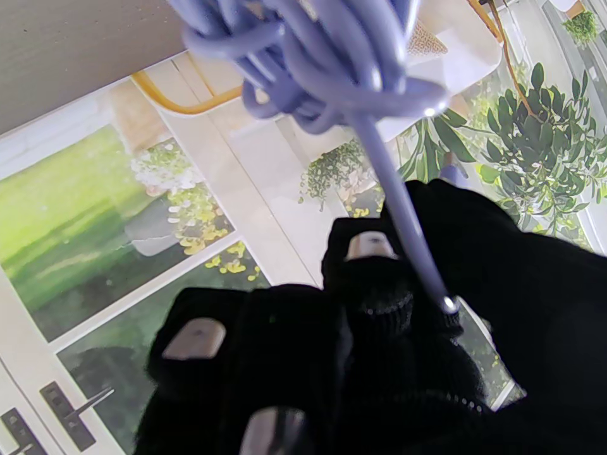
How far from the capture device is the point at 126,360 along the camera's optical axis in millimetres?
373

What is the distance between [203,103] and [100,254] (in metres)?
0.20

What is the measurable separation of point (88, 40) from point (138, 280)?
0.753ft

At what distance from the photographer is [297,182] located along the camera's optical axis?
16.78 inches

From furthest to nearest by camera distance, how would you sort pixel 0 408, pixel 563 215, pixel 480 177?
pixel 563 215 > pixel 480 177 > pixel 0 408

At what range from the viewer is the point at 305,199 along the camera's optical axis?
429 millimetres

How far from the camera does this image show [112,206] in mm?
386

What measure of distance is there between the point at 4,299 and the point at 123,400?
15.5 cm

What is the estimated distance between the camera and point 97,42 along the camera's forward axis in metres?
0.31

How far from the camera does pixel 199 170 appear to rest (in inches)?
15.88

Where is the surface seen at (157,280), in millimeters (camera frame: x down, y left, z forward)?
(57, 157, 385)

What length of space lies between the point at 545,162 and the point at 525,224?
0.11 m

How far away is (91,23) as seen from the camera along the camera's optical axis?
0.940 feet

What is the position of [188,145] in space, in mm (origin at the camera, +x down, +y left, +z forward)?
(-95, 130, 404)

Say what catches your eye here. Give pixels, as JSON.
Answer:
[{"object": "coiled cable", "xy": [320, 57]}]

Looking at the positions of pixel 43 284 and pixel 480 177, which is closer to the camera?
pixel 43 284

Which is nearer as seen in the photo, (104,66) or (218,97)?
(104,66)

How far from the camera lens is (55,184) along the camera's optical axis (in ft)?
1.25
